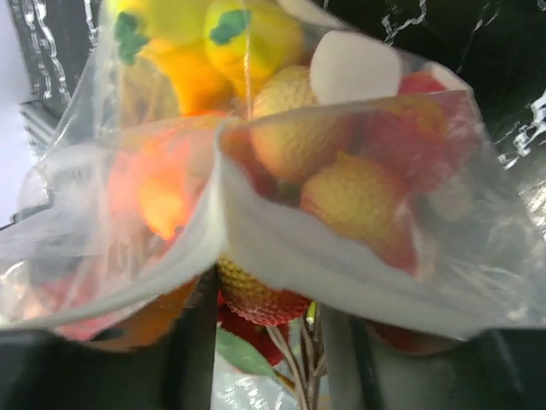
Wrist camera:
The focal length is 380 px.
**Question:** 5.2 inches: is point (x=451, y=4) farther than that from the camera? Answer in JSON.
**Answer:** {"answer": true}

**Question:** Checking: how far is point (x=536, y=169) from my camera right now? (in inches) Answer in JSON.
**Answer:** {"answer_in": 7.3}

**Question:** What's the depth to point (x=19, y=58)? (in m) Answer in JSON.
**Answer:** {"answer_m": 0.575}

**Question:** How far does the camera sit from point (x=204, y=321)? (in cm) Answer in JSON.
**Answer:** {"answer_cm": 8.4}

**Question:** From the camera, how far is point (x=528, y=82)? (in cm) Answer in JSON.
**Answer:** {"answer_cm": 17.4}

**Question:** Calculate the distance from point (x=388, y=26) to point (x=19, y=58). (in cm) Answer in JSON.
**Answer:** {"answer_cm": 58.9}

